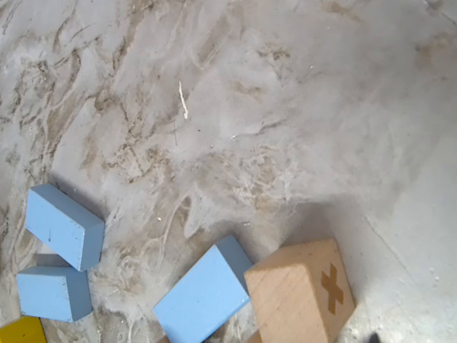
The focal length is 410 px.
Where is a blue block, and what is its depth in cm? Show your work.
Position in the image: (207, 295)
Endpoints: (186, 274), (227, 320)
Size in the image = √((227 − 186)² + (320 − 274)²) = 62 px
Actual size ≈ 2.9 cm
Distance = focal length × actual size ÷ size in the image = 410 × 2.9 ÷ 62 = 19.2 cm
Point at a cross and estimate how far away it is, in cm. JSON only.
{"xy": [334, 289], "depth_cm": 16.3}
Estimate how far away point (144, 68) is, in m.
0.229
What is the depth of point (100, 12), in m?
0.243
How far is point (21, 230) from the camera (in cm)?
31.2
